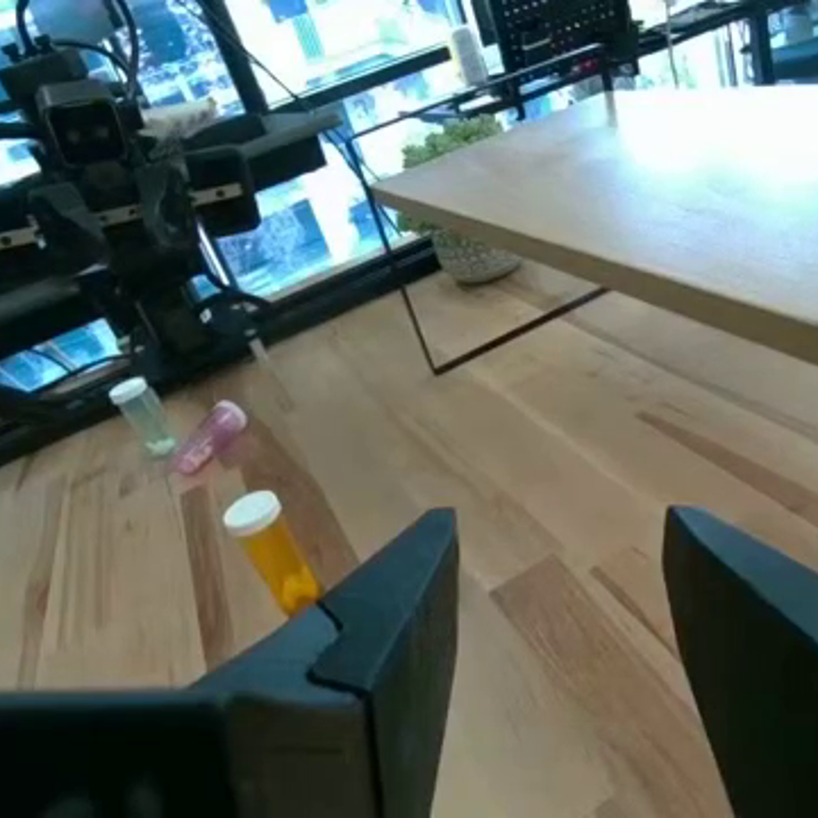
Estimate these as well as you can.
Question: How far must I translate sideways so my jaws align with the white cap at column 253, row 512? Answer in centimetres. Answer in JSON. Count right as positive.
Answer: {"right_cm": -12.9}

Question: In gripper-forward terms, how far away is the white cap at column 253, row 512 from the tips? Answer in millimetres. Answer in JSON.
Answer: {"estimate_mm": 211}

